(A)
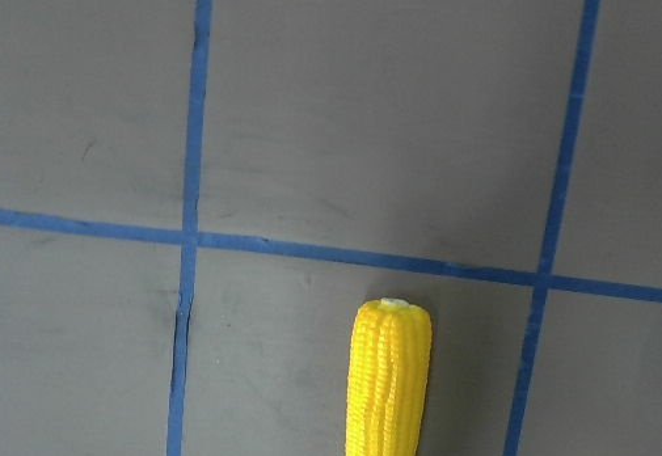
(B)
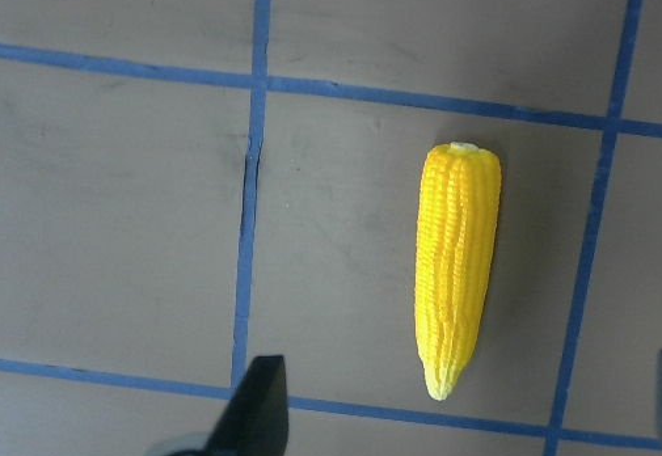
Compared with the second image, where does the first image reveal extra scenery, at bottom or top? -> top
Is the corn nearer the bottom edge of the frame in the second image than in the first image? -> no
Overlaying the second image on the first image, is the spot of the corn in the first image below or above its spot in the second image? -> below
